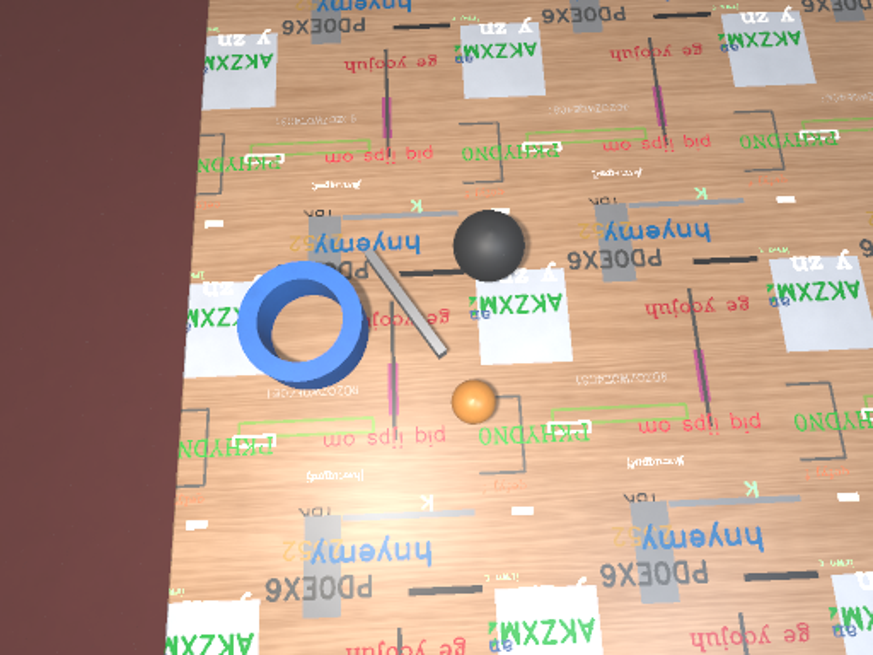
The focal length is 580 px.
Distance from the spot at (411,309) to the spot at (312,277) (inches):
3.7 inches
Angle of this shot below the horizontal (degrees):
75°
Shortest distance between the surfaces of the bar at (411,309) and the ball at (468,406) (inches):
1.3 inches
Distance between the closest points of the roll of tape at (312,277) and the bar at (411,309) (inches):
1.1 inches
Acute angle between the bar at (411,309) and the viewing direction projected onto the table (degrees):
33°
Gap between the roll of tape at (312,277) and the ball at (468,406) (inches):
3.7 inches
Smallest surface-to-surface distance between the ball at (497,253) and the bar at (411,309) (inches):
2.2 inches
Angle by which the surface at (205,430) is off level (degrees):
0°
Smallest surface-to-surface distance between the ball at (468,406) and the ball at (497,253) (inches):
3.6 inches
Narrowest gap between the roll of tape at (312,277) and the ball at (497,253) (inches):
3.8 inches
